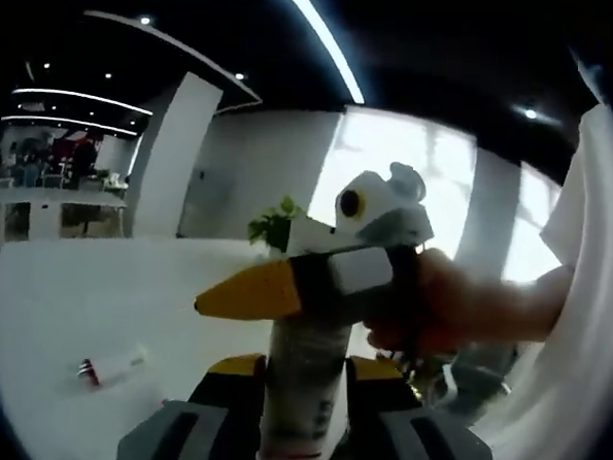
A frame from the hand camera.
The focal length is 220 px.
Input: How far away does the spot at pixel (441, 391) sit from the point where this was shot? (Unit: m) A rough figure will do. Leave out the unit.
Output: 0.72
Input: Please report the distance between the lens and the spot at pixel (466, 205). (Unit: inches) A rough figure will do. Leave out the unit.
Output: 73
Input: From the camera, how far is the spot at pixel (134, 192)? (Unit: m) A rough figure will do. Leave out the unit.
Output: 2.04
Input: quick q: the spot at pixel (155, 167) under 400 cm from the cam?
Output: Yep.
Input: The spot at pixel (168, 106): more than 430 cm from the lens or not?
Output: Nope.
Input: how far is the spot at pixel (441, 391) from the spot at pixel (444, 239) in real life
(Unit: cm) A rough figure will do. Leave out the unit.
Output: 158
